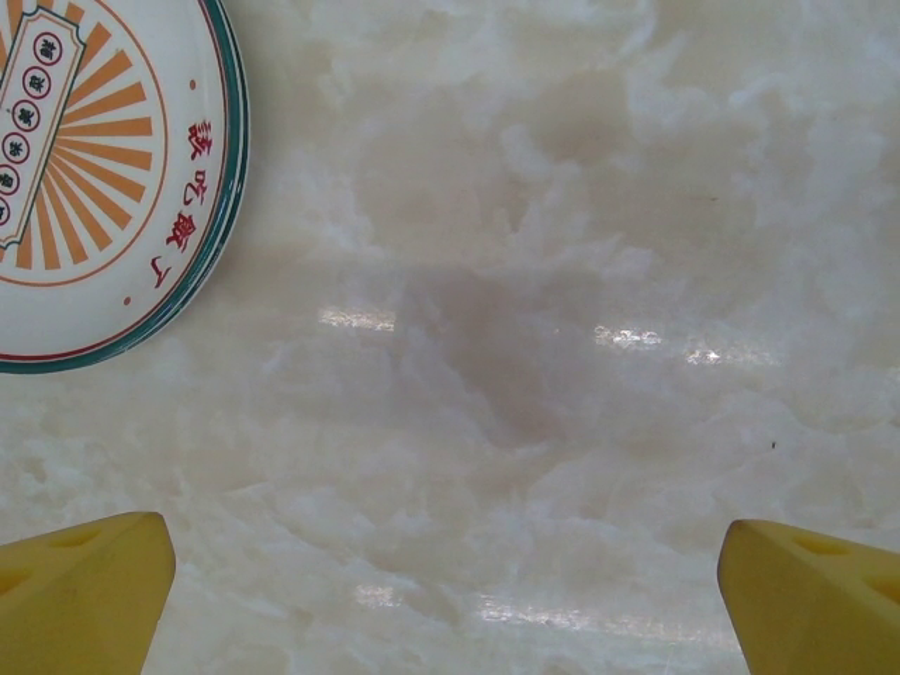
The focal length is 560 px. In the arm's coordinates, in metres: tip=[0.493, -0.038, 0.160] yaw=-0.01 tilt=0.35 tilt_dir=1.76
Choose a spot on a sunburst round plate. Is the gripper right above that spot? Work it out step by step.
Sunburst round plate: at (127, 125)
Going straight down, the gripper lands at: (467, 385)
Error right in the picture ≈ -0.137 m
Error up in the picture ≈ 0.105 m
Picture right, in the arm's axes = (cos(yaw), sin(yaw)) = (cos(-0.01), sin(-0.01)) = (1.000, -0.010)
Picture up, in the arm's axes = (-sin(yaw), cos(yaw)) = (0.010, 1.000)
Move = error right × picture right + error up × picture up = -0.137 × (1.000, -0.010) + 0.105 × (0.010, 1.000) = (-0.136, 0.106) m
Goal = tip + move = (0.493, -0.038) + (-0.136, 0.106) = (0.357, 0.068) m
Distance to move = √((-0.136)² + 0.106²) = 0.172 m
Lined up (within 0.02 m)? 0.172 ≥ 0.02, so no
